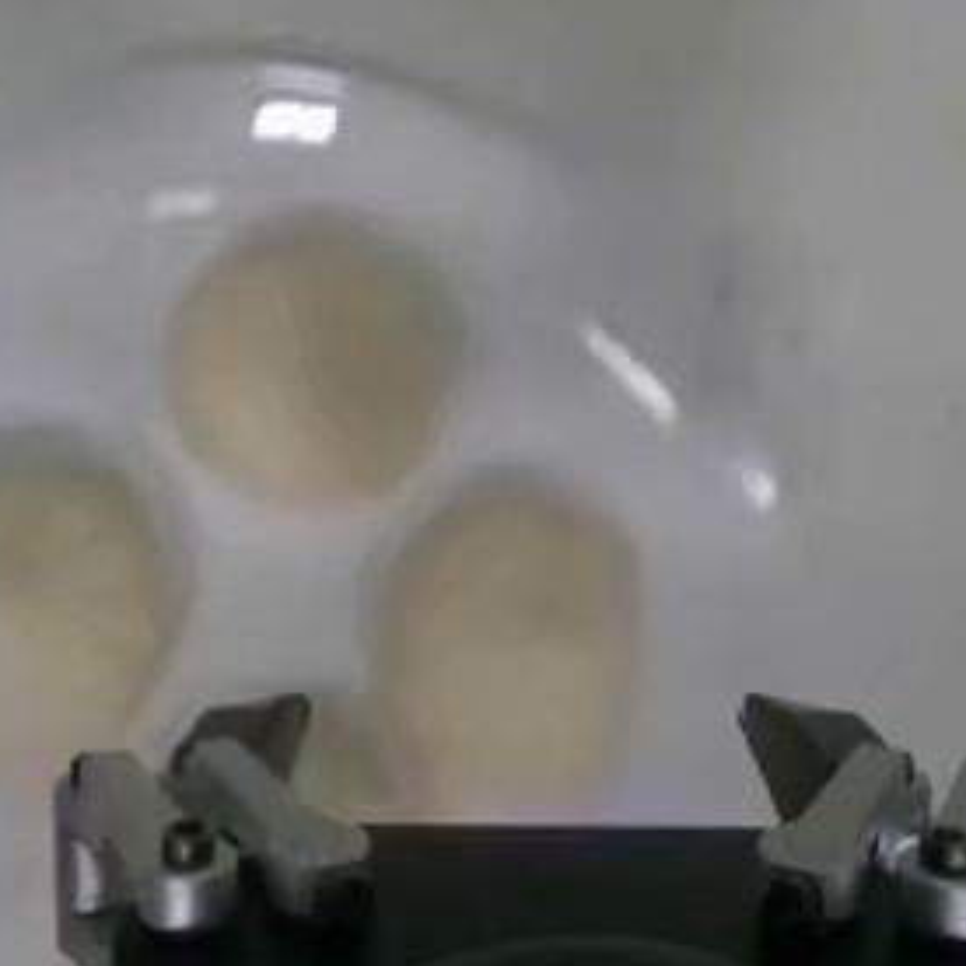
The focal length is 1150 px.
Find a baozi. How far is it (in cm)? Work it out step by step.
Pixel: (316, 358)
Edges: (184, 290), (433, 432)
Apparent size = √((433 - 184)² + (432 - 290)²) = 287 px
Real size ≈ 8.1 cm
Distance from the camera = focal length × real size / apparent size = 1150 × 8.1 / 287 = 32.5 cm
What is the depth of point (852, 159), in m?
0.385
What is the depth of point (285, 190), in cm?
32.5
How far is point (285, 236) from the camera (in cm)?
32.6
